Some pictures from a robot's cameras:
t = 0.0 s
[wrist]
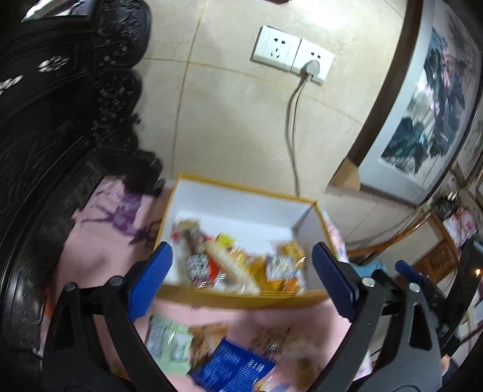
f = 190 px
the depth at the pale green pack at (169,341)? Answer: Approx. 20.6 cm.
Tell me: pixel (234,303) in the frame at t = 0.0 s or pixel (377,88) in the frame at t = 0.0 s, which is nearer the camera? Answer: Pixel (234,303) in the frame at t = 0.0 s.
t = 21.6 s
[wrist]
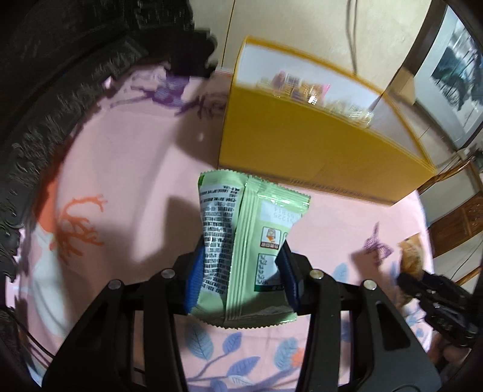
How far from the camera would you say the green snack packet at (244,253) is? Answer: Approx. 9.7 cm.
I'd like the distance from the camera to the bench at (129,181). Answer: Approx. 19.5 cm.
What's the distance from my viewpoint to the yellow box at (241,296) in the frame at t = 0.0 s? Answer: Approx. 22.1 cm.
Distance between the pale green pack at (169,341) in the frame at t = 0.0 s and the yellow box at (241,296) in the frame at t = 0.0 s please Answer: Approx. 14.9 cm.
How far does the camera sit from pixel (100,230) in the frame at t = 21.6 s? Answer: Approx. 15.9 cm.
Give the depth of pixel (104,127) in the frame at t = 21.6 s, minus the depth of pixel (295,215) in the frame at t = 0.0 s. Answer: -22.5 cm.
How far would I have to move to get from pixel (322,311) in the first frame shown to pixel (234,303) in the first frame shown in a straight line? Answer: Approx. 23.5 cm.
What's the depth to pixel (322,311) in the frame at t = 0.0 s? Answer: Approx. 33.0 cm.
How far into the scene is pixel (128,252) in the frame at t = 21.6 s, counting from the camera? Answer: Approx. 15.6 cm.
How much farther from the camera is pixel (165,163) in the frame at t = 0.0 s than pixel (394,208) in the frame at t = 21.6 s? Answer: 21.4 cm.
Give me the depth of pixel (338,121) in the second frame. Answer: Approx. 14.0 cm.
